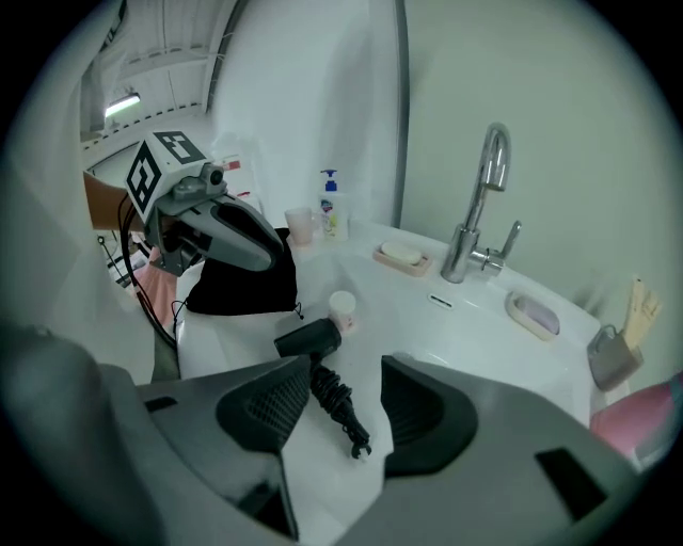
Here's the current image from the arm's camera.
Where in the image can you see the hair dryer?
(311,339)
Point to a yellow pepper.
no yellow pepper in this image
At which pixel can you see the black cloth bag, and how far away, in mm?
(244,280), 333 mm
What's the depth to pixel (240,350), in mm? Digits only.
285
